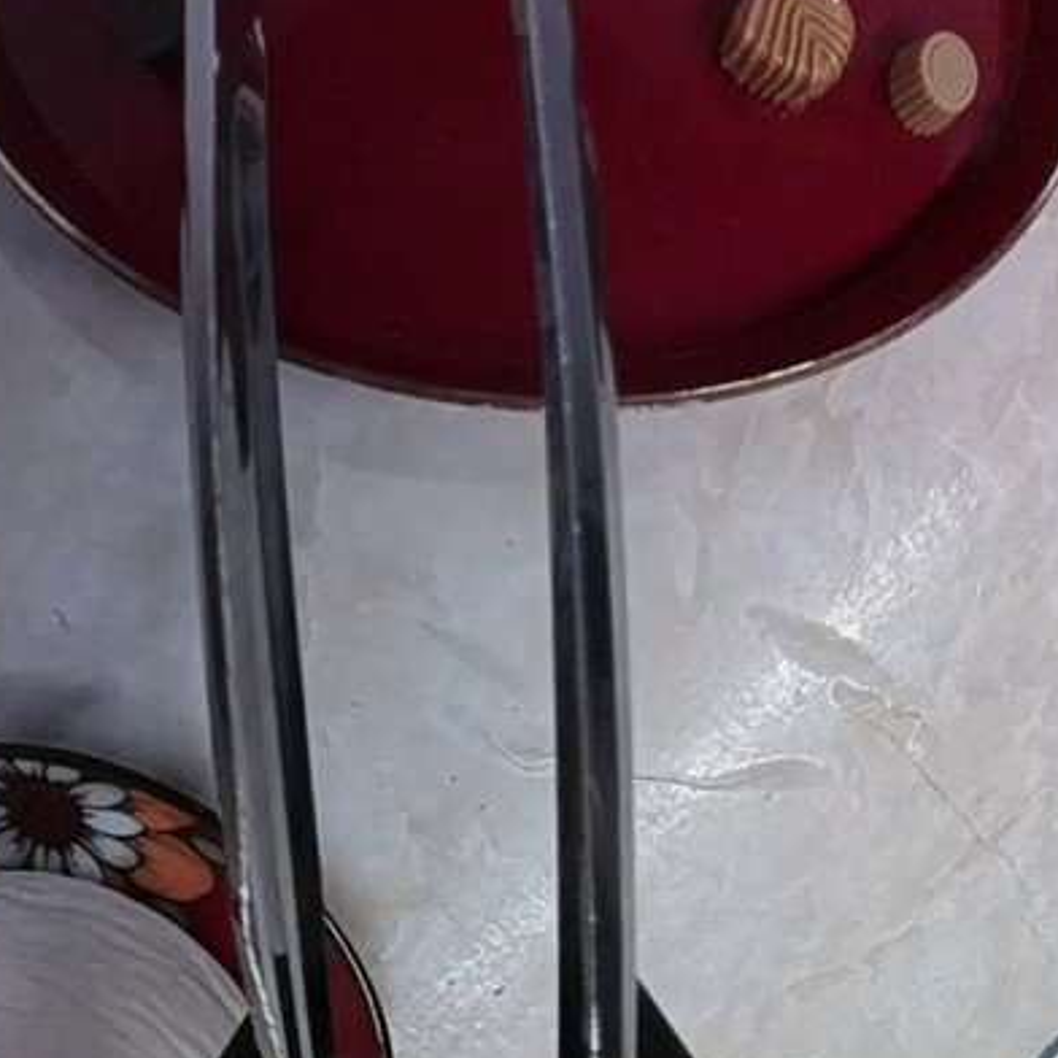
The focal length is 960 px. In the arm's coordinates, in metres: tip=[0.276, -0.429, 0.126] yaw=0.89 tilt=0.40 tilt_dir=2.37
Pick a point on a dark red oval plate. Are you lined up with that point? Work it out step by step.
Dark red oval plate: pixel (775, 241)
Where the gripper would land: (427, 734)
Offset right in the image ≈ 0.081 m
Offset up in the image ≈ 0.110 m
Image right, in the arm's axes = (cos(yaw), sin(yaw)) = (cos(0.89), sin(0.89)) = (0.629, 0.777)
Image up, in the arm's axes = (-sin(yaw), cos(yaw)) = (-0.777, 0.629)
Move = offset right * image right + offset up * image up = 0.081 * (0.629, 0.777) + 0.110 * (-0.777, 0.629) = (-0.035, 0.132) m
Goal = tip + move = (0.276, -0.429) + (-0.035, 0.132) = (0.241, -0.297) m
Distance to move = sqrt((-0.035)^2 + 0.132^2) = 0.137 m
Lined up (within 0.02 m)? 0.137 >= 0.02, so no
